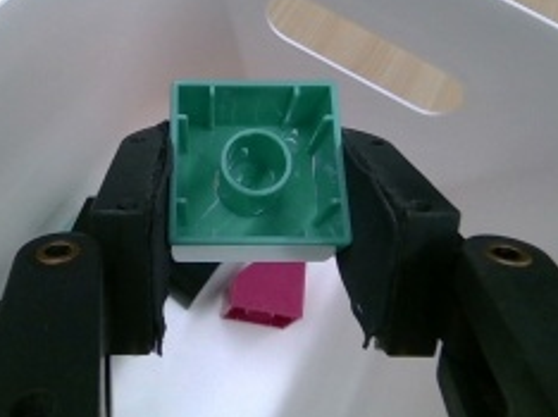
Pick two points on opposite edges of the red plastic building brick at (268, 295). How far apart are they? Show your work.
Real size ≈ 3.3 cm
Edges: (227, 295), (304, 295)
Apparent size = 304 − 227 = 77 px
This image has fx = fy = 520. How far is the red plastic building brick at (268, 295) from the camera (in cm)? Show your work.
Depth = focal length × real size ÷ apparent size = 520 × 3.3 ÷ 77 = 22.3 cm
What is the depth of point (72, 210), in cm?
25.4
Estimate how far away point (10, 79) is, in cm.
16.0
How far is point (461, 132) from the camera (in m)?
0.20
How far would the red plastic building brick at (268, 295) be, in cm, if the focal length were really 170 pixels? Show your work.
Depth = focal length × real size ÷ apparent size = 170 × 3.3 ÷ 77 = 7.3 cm
